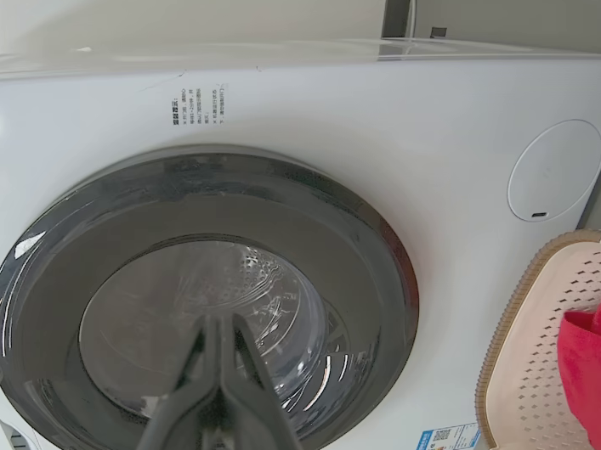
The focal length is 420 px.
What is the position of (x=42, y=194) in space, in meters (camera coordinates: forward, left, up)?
(0.356, 0.243, 0.030)

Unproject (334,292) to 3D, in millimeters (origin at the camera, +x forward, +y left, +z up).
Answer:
(457, -35, -74)

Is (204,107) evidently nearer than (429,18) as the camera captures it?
Yes

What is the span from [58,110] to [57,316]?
208 mm

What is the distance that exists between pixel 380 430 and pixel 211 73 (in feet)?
1.85

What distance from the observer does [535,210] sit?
51.4cm

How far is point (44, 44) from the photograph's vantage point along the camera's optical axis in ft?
2.40

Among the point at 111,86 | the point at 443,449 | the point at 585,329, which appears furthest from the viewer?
the point at 443,449

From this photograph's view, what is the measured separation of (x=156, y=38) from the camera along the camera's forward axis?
78.2cm

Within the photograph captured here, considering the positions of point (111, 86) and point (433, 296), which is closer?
point (111, 86)

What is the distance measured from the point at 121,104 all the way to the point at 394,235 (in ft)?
0.93

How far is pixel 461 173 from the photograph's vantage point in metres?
0.46

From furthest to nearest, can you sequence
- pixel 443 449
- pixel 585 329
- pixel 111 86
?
pixel 443 449
pixel 585 329
pixel 111 86

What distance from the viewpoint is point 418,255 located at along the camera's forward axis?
0.50 meters

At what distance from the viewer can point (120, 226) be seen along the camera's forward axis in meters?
0.35

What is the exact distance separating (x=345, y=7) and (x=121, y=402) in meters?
0.83

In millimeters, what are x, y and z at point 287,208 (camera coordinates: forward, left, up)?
(387, 13, 14)

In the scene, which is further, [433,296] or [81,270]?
[433,296]

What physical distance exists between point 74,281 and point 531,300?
47.2cm

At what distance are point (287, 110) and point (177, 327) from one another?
0.945 feet

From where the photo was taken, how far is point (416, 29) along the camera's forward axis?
0.88 meters

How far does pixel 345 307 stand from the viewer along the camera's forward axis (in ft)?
1.54

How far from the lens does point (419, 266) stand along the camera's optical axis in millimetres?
505
